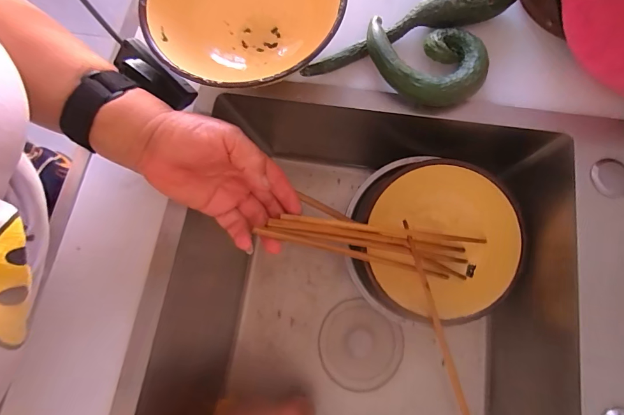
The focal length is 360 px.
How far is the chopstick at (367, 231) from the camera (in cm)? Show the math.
Edge pixels: (270, 219), (485, 243)
Physical size ≈ 23.6 cm
Size in pixels = sqrt((485 - 270)^2 + (243 - 219)^2) = 216 px
Distance from the camera = focal length * physical size / size in pixels = 360 * 23.6 / 216 = 39.3 cm
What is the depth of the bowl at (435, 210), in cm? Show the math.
Edge pixels: (351, 261), (520, 261)
Physical size ≈ 19.9 cm
Size in pixels = 520 - 351 = 169 px
Distance from the camera = focal length * physical size / size in pixels = 360 * 19.9 / 169 = 42.4 cm
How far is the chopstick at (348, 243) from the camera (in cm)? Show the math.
Edge pixels: (254, 230), (466, 260)
Physical size ≈ 22.8 cm
Size in pixels = sqrt((466 - 254)^2 + (260 - 230)^2) = 214 px
Distance from the camera = focal length * physical size / size in pixels = 360 * 22.8 / 214 = 38.4 cm
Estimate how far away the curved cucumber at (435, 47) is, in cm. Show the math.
Edge pixels: (368, 54), (488, 71)
Physical size ≈ 12.1 cm
Size in pixels = sqrt((488 - 368)^2 + (71 - 54)^2) = 121 px
Distance from the camera = focal length * physical size / size in pixels = 360 * 12.1 / 121 = 36.0 cm
